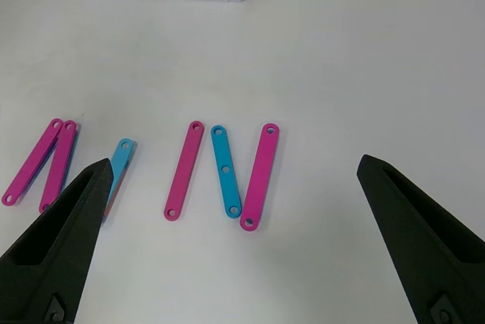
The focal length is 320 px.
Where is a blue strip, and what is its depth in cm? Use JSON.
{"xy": [218, 132], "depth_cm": 39.2}
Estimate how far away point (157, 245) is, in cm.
35.4
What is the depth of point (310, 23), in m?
0.430
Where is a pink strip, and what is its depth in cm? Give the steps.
Pixel: (174, 203)
Edge pixels: (169, 220), (198, 121)
Apparent span = √((198 − 169)² + (220 − 121)²) = 103 px
Real span ≈ 12.7 cm
Distance from the camera = focal length × real span ÷ apparent span = 320 × 12.7 ÷ 103 = 39.5 cm
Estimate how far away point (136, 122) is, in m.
0.419
